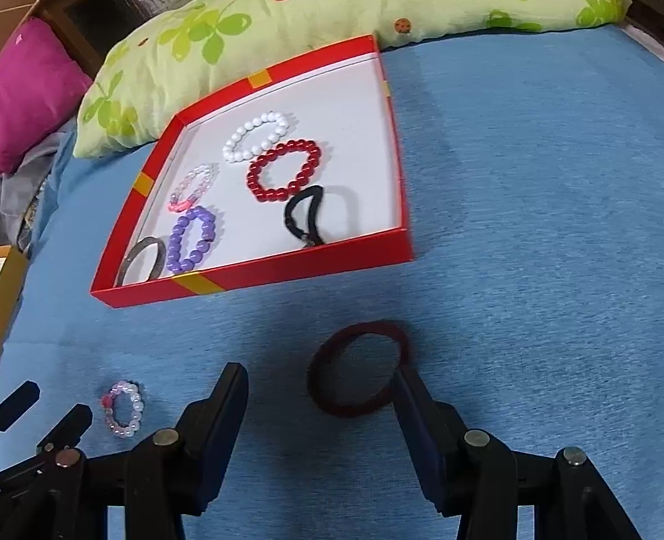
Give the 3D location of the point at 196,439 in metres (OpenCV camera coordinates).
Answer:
(-0.034, 0.043, 0.076)

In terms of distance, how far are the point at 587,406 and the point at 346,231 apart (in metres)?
0.17

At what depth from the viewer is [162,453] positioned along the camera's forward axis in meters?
0.07

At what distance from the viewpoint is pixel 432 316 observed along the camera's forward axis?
17.2 centimetres

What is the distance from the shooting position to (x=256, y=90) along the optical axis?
367 mm

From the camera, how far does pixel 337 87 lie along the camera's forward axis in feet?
1.02

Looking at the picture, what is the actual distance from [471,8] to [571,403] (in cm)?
37.1

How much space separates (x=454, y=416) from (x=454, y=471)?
21 mm

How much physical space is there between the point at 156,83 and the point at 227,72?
0.365 feet

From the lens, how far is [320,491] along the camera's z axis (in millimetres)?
145

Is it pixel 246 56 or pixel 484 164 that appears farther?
pixel 246 56

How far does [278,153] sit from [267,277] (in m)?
0.12

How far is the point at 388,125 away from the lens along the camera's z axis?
254 millimetres

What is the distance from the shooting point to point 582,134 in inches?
7.67

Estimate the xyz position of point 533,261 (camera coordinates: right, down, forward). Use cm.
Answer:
(10.9, -0.5, 16.6)

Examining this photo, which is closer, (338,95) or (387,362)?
(387,362)

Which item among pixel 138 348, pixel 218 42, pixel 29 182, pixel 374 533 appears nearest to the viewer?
pixel 374 533

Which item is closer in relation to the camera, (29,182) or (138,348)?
(138,348)

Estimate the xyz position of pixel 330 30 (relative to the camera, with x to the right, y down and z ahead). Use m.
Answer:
(0.002, -0.264, 0.318)

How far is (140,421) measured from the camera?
20.2cm

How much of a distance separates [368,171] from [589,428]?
20.7 centimetres

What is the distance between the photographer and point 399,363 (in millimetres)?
165

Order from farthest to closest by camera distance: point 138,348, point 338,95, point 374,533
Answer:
point 338,95
point 138,348
point 374,533
